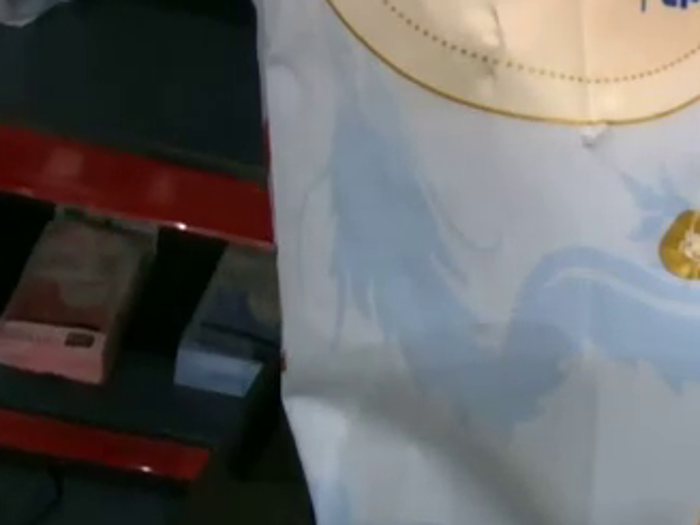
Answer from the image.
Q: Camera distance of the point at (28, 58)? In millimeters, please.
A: 484 millimeters
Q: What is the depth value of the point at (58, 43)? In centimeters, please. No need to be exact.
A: 50 centimeters
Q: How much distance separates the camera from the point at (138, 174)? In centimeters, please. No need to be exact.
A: 45 centimeters
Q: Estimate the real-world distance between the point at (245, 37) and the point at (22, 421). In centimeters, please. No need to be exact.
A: 49 centimeters
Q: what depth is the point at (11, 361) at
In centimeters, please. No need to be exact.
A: 79 centimeters
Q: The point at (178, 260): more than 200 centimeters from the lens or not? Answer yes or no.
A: no
